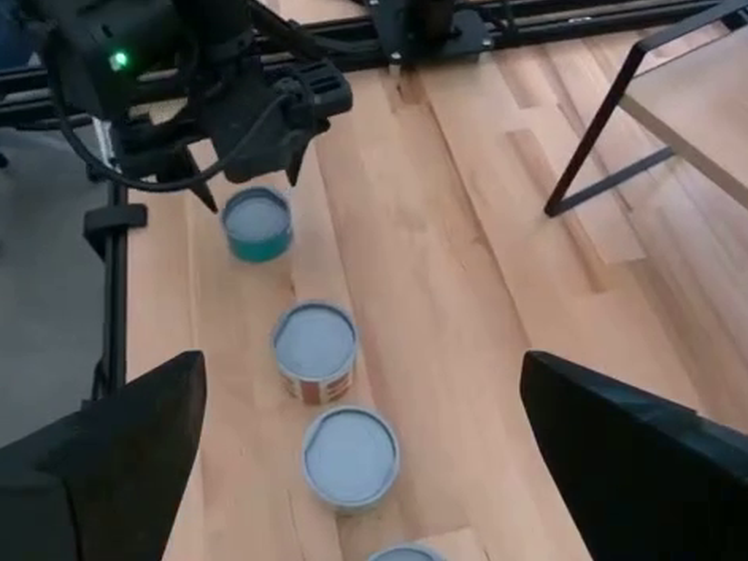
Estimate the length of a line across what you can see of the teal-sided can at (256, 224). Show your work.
Physical size: about 5.9 cm
Opposite edges: (225, 234), (289, 214)
Size in the image = sqrt((289 - 225)^2 + (234 - 214)^2) = 67 px
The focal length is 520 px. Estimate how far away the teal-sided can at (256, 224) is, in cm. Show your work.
Depth = focal length * physical size / size in the image = 520 * 5.9 / 67 = 45.8 cm
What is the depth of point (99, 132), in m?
0.522
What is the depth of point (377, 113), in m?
0.568
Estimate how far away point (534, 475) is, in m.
0.373
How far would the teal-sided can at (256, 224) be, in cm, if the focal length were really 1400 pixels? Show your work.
Depth = focal length * physical size / size in the image = 1400 * 5.9 / 67 = 123.3 cm
